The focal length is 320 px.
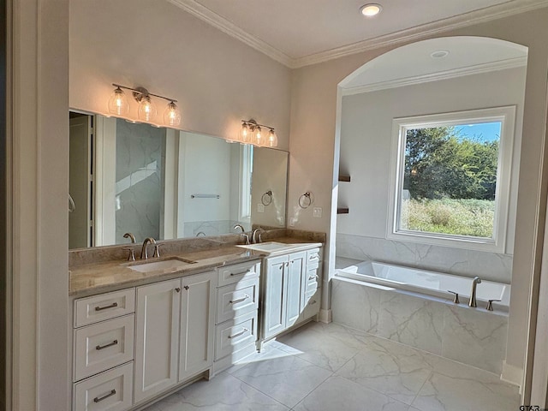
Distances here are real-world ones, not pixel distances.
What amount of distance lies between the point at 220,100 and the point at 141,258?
152cm

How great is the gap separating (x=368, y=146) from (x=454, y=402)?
117 inches

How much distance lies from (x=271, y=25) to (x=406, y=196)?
102 inches

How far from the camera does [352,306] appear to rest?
3.29m

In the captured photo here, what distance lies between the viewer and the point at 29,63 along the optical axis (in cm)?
127

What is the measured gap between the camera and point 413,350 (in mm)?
2863

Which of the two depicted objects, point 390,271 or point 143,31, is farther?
point 390,271

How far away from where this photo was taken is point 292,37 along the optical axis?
2986 millimetres

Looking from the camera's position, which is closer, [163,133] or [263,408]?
[263,408]

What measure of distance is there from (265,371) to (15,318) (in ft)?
5.67

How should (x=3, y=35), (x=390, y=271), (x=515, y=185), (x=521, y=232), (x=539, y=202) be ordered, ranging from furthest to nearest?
(x=390, y=271) → (x=515, y=185) → (x=521, y=232) → (x=3, y=35) → (x=539, y=202)

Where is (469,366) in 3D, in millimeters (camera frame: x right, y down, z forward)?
(1618, 1328, 2619)

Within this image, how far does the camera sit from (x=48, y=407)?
1.41 meters

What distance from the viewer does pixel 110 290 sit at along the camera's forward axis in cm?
169

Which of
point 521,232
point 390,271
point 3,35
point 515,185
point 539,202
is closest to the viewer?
point 539,202

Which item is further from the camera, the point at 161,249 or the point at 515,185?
the point at 515,185

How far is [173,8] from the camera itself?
2420 millimetres

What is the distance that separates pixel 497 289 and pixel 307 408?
8.15ft

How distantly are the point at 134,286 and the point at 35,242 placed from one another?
0.60 meters

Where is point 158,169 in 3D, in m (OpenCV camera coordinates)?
(-0.92, -0.28, 2.52)

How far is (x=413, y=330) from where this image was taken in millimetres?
2906

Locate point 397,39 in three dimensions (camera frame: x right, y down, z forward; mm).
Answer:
(1121, -1501, 2869)

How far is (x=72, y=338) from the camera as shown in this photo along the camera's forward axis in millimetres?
1558
